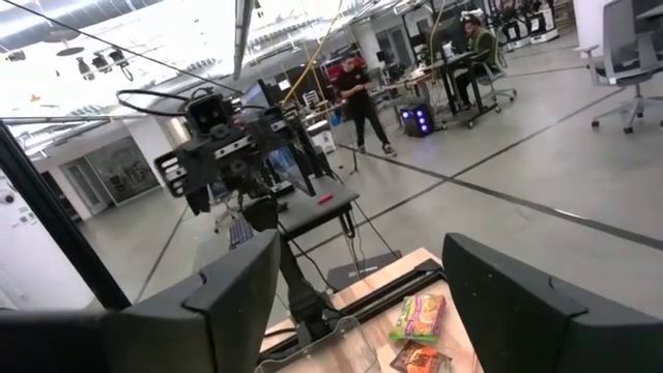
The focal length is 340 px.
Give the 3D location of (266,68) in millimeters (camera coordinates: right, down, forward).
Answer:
(-1004, -1838, 5203)

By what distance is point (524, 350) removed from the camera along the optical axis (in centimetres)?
6.9

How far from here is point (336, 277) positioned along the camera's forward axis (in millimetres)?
2596

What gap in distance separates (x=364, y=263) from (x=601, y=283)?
58.01 inches

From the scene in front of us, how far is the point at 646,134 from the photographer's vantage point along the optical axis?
2944mm

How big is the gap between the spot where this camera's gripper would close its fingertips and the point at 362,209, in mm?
3542

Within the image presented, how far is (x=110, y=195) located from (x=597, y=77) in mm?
6224

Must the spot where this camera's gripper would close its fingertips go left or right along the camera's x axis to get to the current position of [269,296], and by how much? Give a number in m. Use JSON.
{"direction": "left", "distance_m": 0.028}

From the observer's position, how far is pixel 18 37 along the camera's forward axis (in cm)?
268.0

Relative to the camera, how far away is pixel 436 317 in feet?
2.564

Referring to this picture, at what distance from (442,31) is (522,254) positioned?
11.201 ft

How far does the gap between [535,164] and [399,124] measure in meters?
3.238

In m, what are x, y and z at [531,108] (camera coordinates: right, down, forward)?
(2.733, -1.085, 4.566)

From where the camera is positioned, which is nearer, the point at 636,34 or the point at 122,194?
the point at 636,34

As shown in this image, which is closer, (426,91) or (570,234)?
(570,234)

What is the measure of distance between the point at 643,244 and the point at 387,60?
4.439m

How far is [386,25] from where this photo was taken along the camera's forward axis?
542.1 centimetres

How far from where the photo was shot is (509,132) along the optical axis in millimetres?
4121

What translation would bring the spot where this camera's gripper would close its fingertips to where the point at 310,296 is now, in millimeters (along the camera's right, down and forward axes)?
(-65, 257, 741)

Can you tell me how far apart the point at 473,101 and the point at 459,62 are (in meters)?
0.850

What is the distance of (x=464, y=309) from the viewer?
3.63 inches

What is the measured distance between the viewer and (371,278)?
104.6cm

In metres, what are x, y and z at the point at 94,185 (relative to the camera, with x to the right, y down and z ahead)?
(-3.503, -0.026, 4.941)

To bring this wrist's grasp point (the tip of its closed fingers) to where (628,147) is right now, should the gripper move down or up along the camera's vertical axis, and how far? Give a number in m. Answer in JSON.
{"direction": "up", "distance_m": 0.361}

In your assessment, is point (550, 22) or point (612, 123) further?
point (550, 22)

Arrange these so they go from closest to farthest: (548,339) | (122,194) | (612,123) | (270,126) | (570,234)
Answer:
1. (548,339)
2. (270,126)
3. (570,234)
4. (612,123)
5. (122,194)

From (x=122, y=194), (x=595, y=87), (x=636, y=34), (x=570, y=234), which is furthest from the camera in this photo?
(x=122, y=194)
